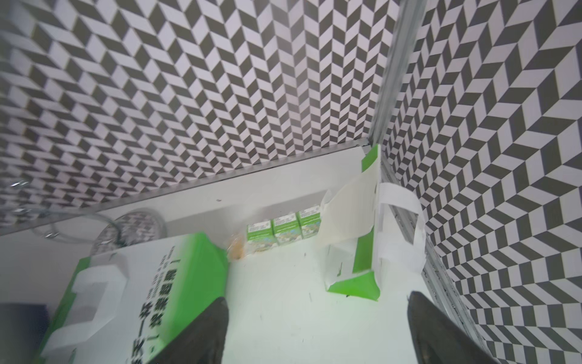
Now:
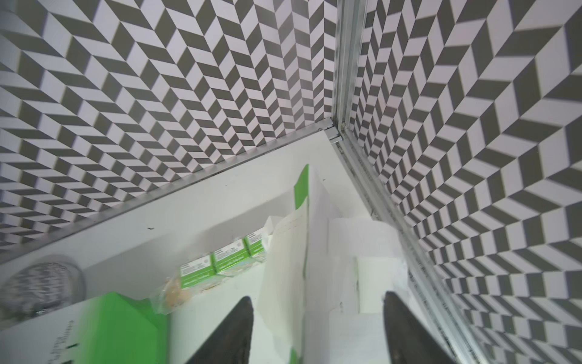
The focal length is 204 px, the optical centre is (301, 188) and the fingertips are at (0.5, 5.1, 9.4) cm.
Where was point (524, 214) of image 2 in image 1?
[518, 214]
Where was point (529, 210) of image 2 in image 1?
[521, 210]
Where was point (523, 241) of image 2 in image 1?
[517, 236]
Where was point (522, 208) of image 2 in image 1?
[517, 209]
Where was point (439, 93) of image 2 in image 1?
[459, 124]
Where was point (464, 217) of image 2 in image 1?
[474, 221]
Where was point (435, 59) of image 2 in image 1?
[457, 100]
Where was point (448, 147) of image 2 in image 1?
[464, 163]
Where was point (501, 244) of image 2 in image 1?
[501, 241]
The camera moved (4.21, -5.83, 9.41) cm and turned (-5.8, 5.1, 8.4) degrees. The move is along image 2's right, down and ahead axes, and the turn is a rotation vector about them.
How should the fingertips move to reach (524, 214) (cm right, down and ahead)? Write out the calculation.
Same point in image 1: (518, 214)
Lens distortion: small
Without the rotation = (518, 214) rotated by (5.8, -5.1, -8.4) degrees = (482, 164)
Shift in y = 164 - 214 = -50 px
Pixels from centre = 164 - 188 = -24 px
Depth = (focal length * move down - pixels from centre * move ahead) / shift = (204 * (-5.83) - (-24) * 9.41) / (-50) = (-1189.32 - (-225.84)) / (-50) = -963.48 / (-50) = 19.3 cm
Right of the camera ≈ 21.2 cm
Down from the camera ≈ 2.3 cm
From the fingertips = (right, down, depth) - fingertips = (21.2, 2.3, 19.3) - (0.5, 5.1, 9.4) = (20.7, -2.8, 9.9) cm
Would the fingertips close on that exact spot? no
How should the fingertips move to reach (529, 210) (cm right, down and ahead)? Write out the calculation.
Same point in image 1: (521, 210)
Lens distortion: small
Without the rotation = (521, 210) rotated by (5.8, -5.1, -8.4) degrees = (485, 160)
Shift in y = 160 - 210 = -50 px
Pixels from centre = 160 - 188 = -28 px
Depth = (focal length * move down - pixels from centre * move ahead) / shift = (204 * (-5.83) - (-28) * 9.41) / (-50) = (-1189.32 - (-263.48)) / (-50) = -925.84 / (-50) = 18.5 cm
Right of the camera ≈ 20.7 cm
Down from the camera ≈ 1.8 cm
From the fingertips = (right, down, depth) - fingertips = (20.7, 1.8, 18.5) - (0.5, 5.1, 9.4) = (20.2, -3.3, 9.1) cm
Would the fingertips close on that exact spot? no
